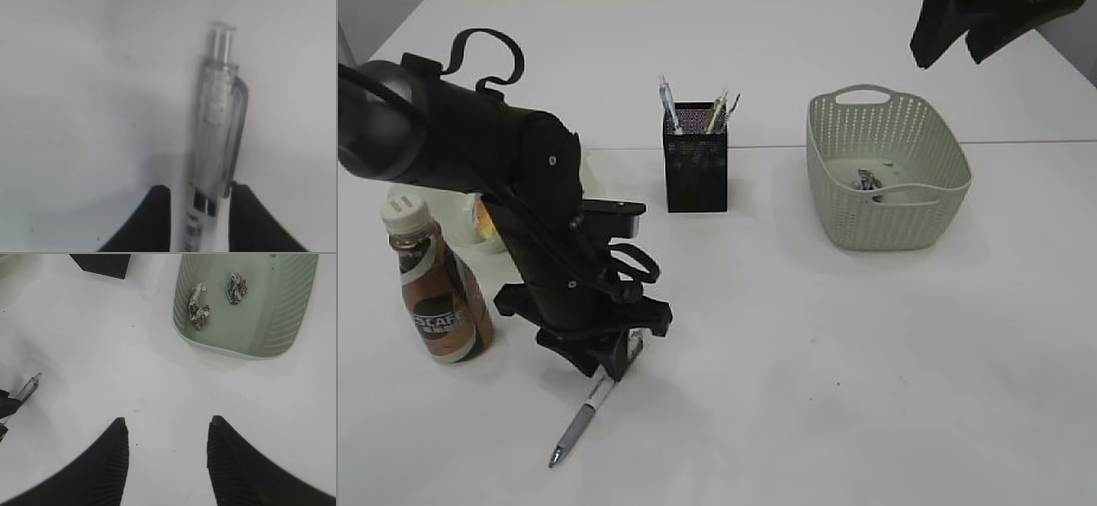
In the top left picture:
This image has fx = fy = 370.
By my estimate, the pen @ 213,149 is 120 millimetres from the camera.
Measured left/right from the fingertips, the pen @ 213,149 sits 4 millimetres right.
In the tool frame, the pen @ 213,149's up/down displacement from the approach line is 20 millimetres up.
